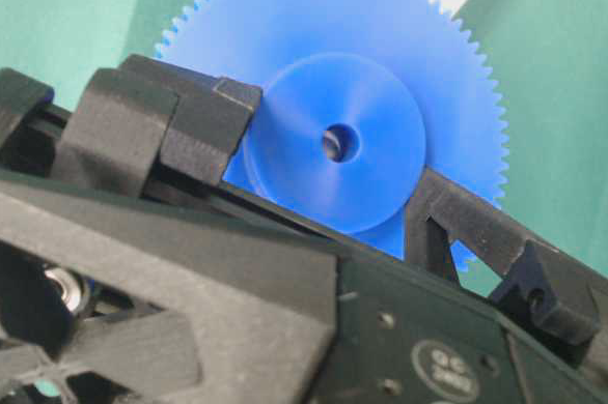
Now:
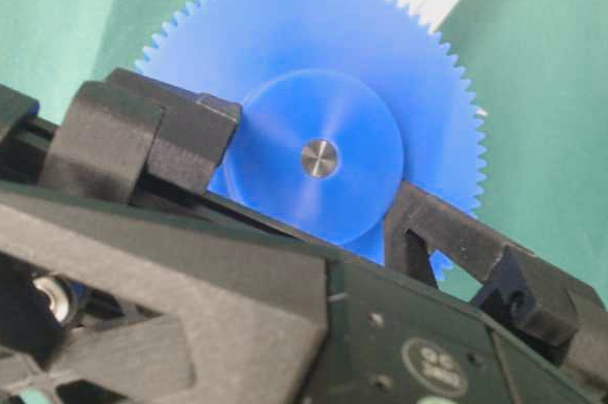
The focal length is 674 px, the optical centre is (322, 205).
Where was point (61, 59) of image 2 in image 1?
[88, 45]
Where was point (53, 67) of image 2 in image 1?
[80, 53]
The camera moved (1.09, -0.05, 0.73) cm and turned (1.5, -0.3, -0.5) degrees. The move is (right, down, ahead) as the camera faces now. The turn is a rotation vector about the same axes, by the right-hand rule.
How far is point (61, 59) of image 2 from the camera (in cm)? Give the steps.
Same point in image 1: (88, 45)
Lens distortion: small
With the camera's turn undone = (88, 45) rotated by (-1.5, 0.3, 0.5) degrees = (95, 62)
Shift in x = 95 - 61 = 34 px
Pixels from centre = 95 - 322 = -227 px
Depth = (focal length * move right - pixels from centre * move ahead) / shift = (674 * 1.09 - (-227) * 0.73) / 34 = (734.66 - (-165.71)) / 34 = 900.37 / 34 = 26.5 cm
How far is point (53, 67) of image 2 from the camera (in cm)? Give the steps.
Same point in image 1: (80, 53)
Lens distortion: small
With the camera's turn undone = (80, 53) rotated by (-1.5, 0.3, 0.5) degrees = (87, 70)
Shift in x = 87 - 53 = 34 px
Pixels from centre = 87 - 322 = -235 px
Depth = (focal length * move right - pixels from centre * move ahead) / shift = (674 * 1.09 - (-235) * 0.73) / 34 = (734.66 - (-171.55)) / 34 = 906.21 / 34 = 26.7 cm
